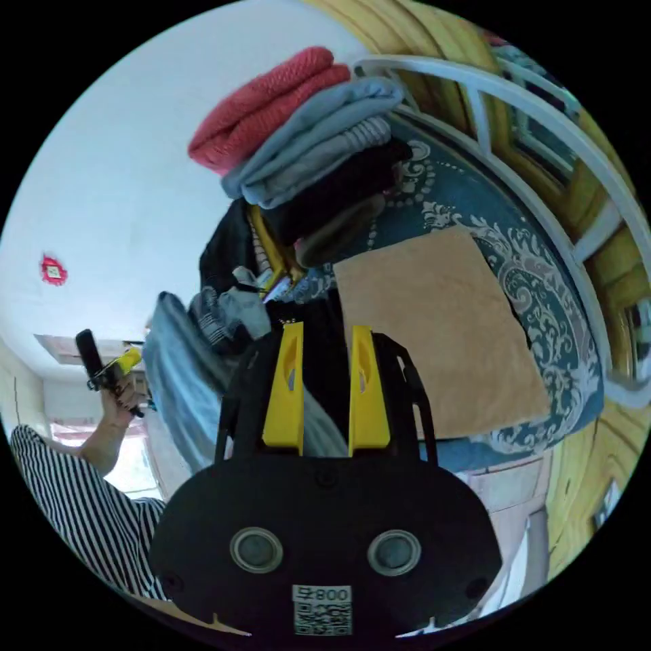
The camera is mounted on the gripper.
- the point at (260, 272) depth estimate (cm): 53
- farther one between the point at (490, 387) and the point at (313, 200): point at (313, 200)
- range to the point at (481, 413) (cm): 27
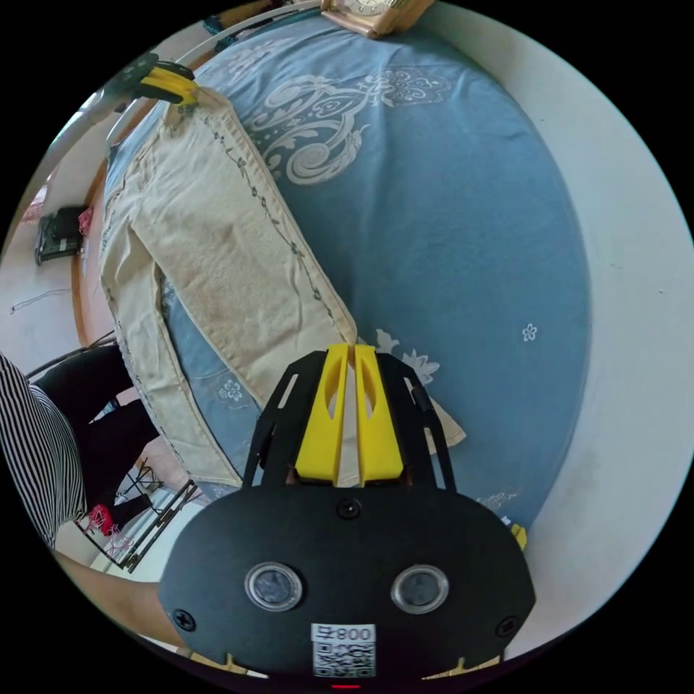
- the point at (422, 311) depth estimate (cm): 22
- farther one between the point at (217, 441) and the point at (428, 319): point at (217, 441)
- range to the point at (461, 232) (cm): 19
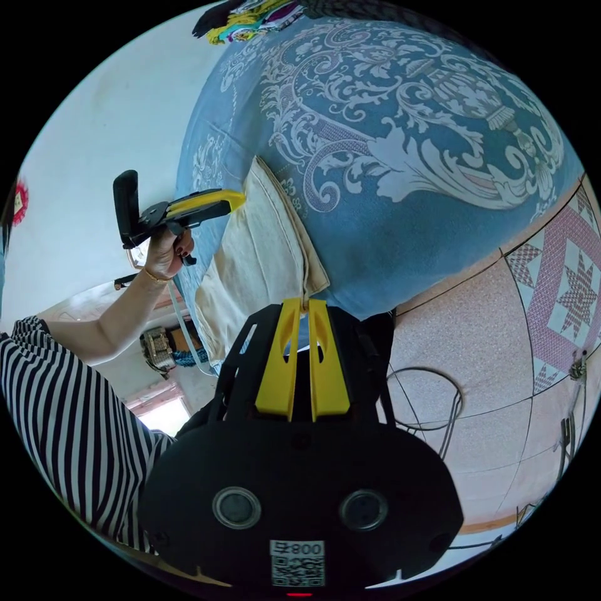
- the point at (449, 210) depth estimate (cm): 11
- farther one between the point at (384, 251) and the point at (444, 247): point at (384, 251)
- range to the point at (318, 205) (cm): 20
